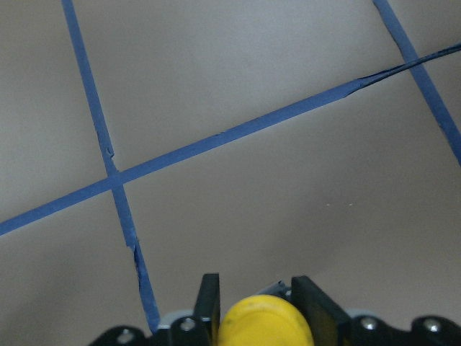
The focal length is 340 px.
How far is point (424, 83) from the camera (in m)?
0.24
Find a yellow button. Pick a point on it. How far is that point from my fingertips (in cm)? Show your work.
Where the fingertips would meet: pixel (256, 293), depth: about 16.0 cm
Yellow button: pixel (263, 320), depth: about 12.7 cm
Ahead = object depth - fingertip depth = 12.7 - 16.0 = -3.3 cm
Right of the fingertips: about 0.0 cm
Down from the fingertips: about -0.2 cm
Distance = sqrt(ahead^2 + right^2 + down^2) = sqrt((-3.3)^2 + 0.0^2 + (-0.2)^2) = 3.3 cm
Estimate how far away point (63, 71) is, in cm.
28.5
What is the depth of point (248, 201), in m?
0.24
